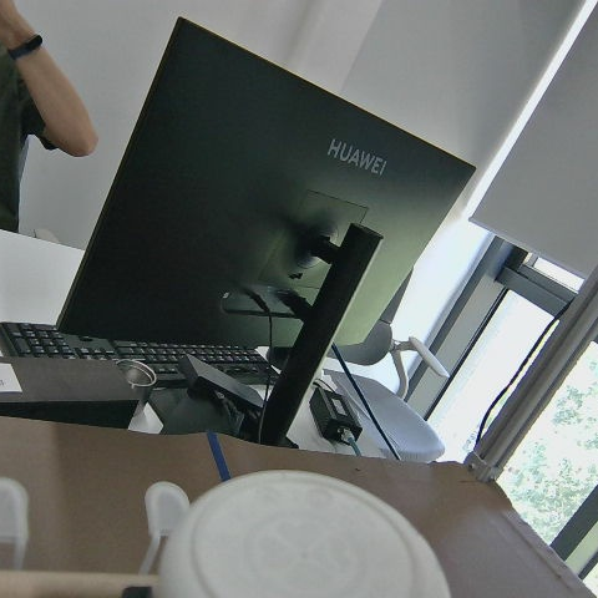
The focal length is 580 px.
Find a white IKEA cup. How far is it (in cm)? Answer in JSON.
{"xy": [303, 540], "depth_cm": 13.8}
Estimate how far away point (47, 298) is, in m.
0.926
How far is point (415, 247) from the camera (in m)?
0.840
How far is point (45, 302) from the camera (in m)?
0.909
